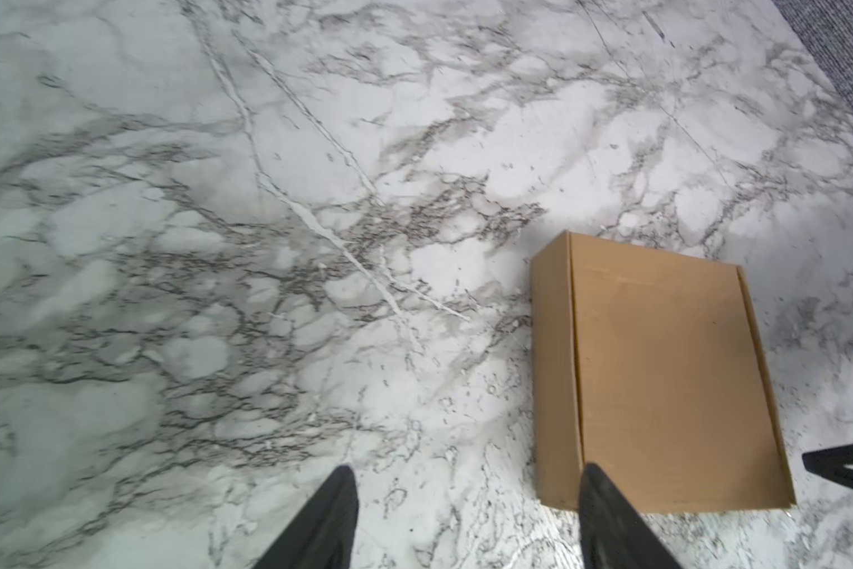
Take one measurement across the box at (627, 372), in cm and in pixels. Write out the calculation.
True size ≈ 15.1 cm
Opposite edges: (533, 375), (767, 370)
Apparent size = √((767 - 533)² + (375 - 370)²) = 234 px
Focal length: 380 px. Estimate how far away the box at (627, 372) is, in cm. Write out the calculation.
Distance = focal length × true size / apparent size = 380 × 15.1 / 234 = 24.5 cm
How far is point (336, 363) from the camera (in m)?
0.221
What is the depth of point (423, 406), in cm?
22.8
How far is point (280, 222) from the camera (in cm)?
23.8
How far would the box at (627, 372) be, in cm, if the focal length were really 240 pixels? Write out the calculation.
Distance = focal length × true size / apparent size = 240 × 15.1 / 234 = 15.5 cm
